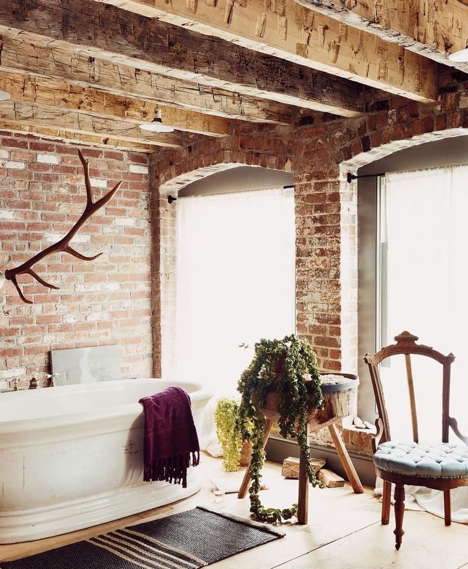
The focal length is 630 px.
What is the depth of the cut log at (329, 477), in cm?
422.7
